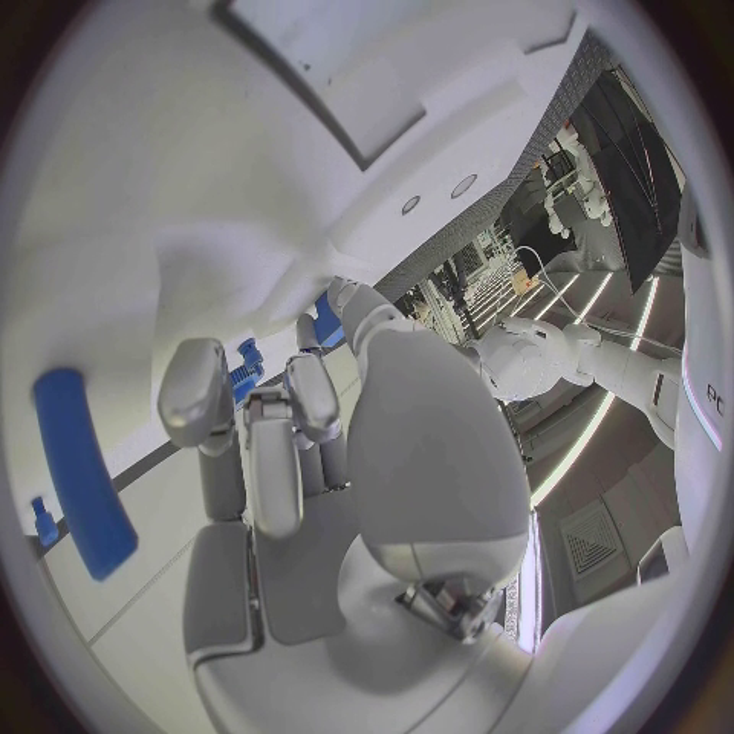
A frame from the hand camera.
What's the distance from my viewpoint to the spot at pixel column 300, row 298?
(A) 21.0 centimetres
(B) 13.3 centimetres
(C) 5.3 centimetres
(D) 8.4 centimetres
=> (B)
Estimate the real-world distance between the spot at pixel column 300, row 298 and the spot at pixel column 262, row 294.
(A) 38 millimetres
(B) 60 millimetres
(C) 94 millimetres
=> (A)
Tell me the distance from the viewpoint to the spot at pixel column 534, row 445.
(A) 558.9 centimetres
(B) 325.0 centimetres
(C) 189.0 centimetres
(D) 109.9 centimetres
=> (C)
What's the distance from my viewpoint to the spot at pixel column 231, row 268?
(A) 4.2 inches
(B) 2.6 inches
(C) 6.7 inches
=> (B)
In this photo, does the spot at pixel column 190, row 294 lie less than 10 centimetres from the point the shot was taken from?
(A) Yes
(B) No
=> (A)
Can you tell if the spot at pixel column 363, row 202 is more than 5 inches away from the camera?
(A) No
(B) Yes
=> (A)
